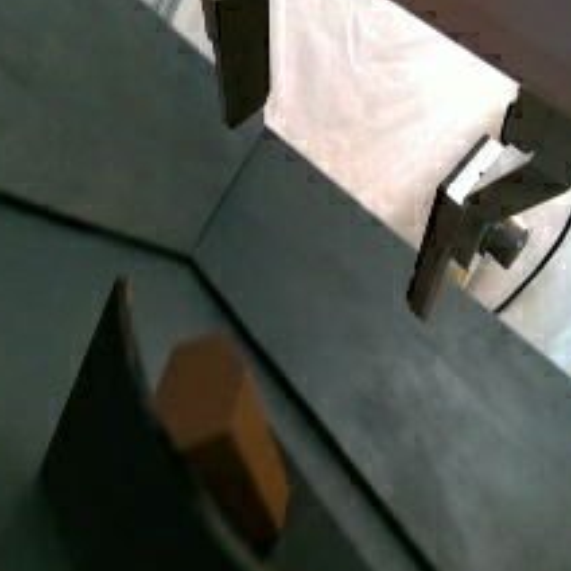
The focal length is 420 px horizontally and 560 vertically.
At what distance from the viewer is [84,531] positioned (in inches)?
6.36

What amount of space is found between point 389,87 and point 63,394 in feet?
1.87

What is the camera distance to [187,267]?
1.546ft

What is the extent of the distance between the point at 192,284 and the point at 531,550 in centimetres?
34.5

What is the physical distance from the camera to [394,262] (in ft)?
1.51

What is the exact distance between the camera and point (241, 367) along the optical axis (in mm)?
141

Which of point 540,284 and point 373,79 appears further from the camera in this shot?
point 373,79

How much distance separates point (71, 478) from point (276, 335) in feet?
0.84

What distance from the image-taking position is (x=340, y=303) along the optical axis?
1.413 feet

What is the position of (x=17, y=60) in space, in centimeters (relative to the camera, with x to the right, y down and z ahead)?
(-21.6, -13.6, 34.0)

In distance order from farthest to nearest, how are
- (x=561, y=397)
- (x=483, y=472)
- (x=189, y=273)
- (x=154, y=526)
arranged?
(x=189, y=273)
(x=561, y=397)
(x=483, y=472)
(x=154, y=526)

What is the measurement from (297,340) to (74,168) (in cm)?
23.2

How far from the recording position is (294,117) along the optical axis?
2.343 ft

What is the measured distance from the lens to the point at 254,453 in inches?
6.18

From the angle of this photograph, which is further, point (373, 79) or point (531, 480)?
point (373, 79)

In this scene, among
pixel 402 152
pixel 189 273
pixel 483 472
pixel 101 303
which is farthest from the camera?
pixel 402 152

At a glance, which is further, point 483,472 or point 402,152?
point 402,152

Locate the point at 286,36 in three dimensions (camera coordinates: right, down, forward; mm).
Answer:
(3, -343, 764)

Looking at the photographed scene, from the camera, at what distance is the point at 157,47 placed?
0.46 meters

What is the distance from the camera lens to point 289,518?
21.6 cm

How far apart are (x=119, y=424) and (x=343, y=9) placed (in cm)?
70.0

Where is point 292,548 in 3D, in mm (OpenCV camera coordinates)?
(3, 97, 209)

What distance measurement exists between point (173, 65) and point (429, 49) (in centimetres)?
38.2
